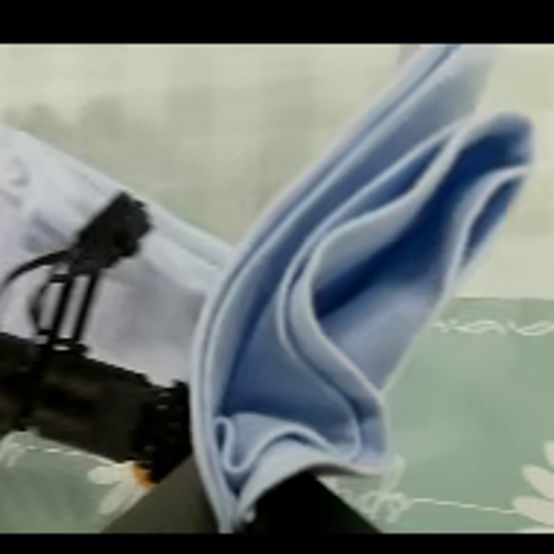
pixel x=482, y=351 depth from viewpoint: 17.2in.
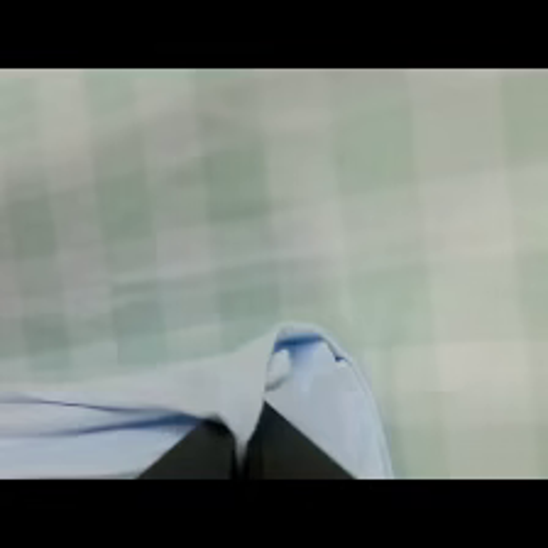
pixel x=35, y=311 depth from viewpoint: 15.2in.
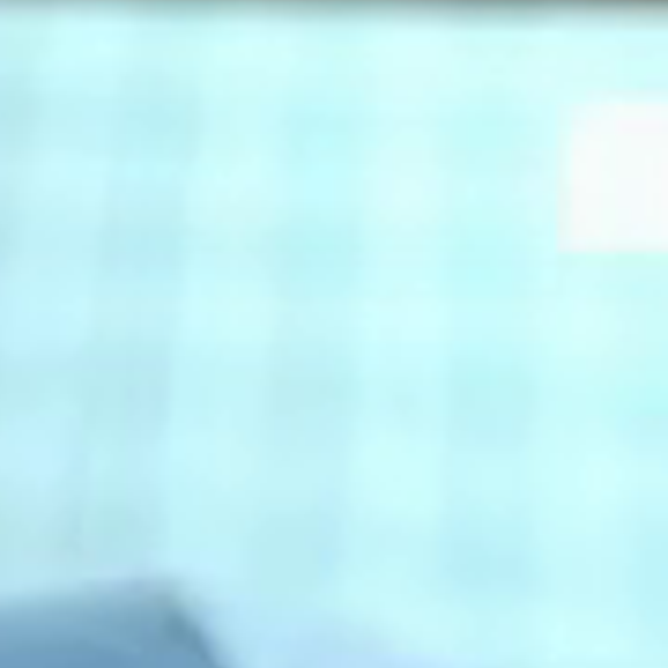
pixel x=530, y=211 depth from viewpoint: 31.2in.
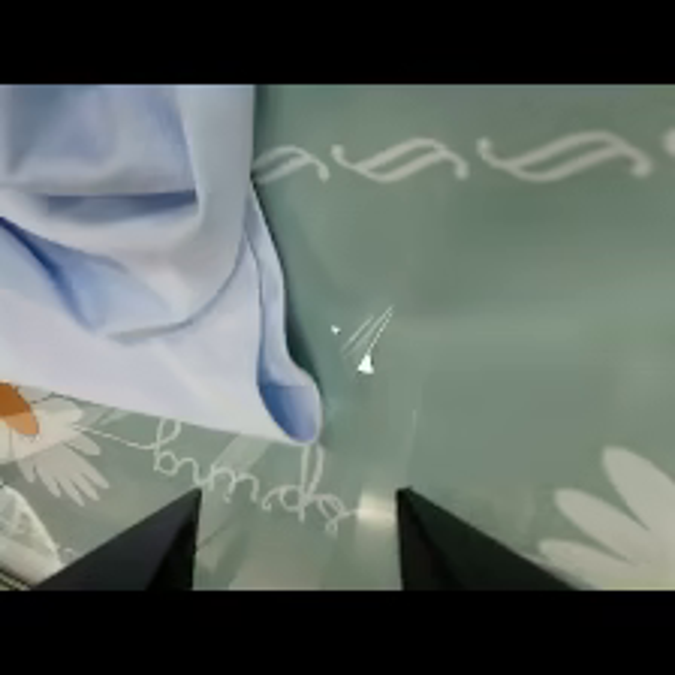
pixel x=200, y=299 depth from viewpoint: 8.5in.
